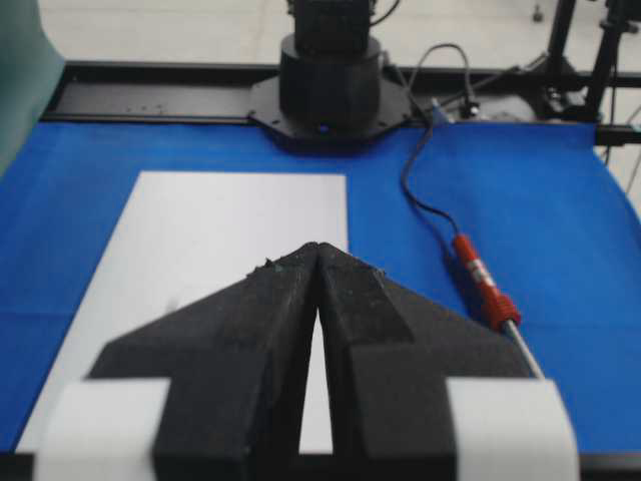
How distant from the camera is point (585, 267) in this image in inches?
21.86

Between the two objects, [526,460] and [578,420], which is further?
[578,420]

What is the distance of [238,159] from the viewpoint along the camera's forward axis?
2.320 feet

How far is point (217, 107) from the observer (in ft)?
2.608

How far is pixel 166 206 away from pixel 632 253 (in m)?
0.437

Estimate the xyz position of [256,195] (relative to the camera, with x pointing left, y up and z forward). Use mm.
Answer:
(53, 41, 643)

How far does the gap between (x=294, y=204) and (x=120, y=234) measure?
0.168 m

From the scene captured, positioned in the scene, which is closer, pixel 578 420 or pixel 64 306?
pixel 578 420

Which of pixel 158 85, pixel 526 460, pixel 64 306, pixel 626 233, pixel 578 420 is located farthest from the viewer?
pixel 158 85

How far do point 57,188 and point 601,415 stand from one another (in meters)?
0.540

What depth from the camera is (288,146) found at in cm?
73.2

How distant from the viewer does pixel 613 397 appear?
435 millimetres

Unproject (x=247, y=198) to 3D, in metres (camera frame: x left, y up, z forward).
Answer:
(0.061, 0.038, 0.637)

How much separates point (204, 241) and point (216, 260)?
3.2 centimetres

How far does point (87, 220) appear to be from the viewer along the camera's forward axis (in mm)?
610

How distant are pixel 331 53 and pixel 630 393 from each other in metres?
0.446

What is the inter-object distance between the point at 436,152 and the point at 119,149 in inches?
14.23

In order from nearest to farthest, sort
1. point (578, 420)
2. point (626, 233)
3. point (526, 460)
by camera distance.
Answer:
point (526, 460) < point (578, 420) < point (626, 233)

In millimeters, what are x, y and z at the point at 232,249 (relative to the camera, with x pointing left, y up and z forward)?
(68, -11, 568)

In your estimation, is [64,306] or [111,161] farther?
[111,161]

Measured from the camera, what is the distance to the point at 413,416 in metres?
0.066

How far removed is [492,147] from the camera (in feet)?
2.426

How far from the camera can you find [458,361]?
74mm
